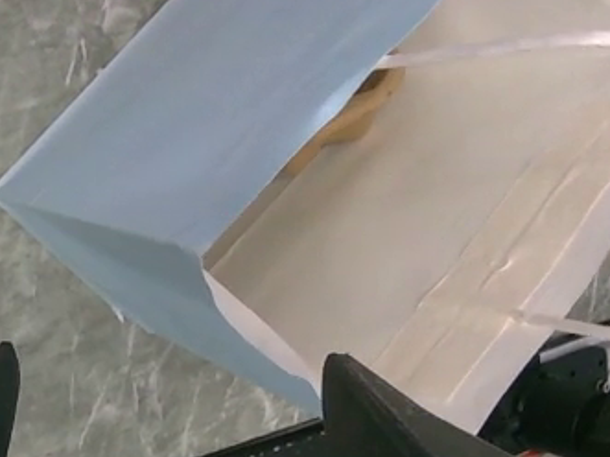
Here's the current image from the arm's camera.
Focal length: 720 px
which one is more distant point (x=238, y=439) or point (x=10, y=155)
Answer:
Point (x=238, y=439).
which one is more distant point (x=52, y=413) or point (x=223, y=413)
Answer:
Point (x=223, y=413).
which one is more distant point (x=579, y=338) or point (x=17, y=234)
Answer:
Point (x=579, y=338).
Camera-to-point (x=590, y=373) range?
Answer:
0.684m.
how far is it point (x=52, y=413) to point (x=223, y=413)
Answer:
0.120m.
